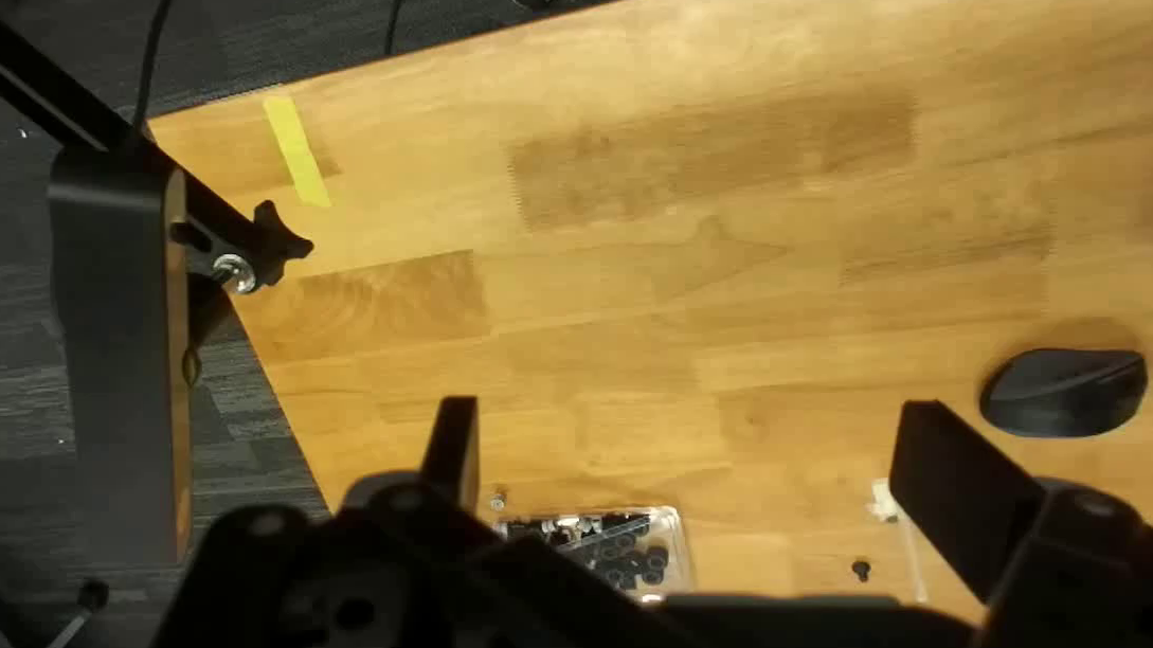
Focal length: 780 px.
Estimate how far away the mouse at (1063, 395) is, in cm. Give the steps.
Actual span ≈ 6.2 cm
Opposite edges: (1063, 349), (1063, 436)
Apparent span = 436 - 349 = 87 px
Depth = focal length · actual span / apparent span = 780 · 6.2 / 87 = 55.6 cm
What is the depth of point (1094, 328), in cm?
54.8
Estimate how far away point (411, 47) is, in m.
1.32
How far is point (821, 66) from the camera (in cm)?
50.3
